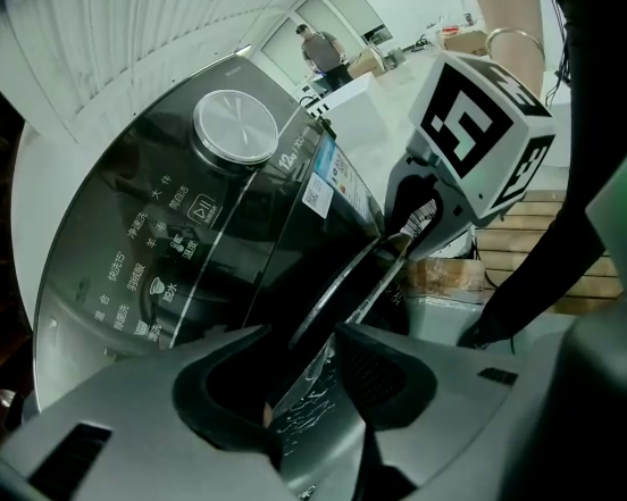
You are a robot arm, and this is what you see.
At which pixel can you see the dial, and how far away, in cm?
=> <237, 126>, 10 cm
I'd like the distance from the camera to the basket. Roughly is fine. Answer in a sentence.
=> This photo doesn't show any basket.
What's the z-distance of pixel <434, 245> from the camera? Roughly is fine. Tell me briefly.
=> Roughly 16 cm from the viewpoint.
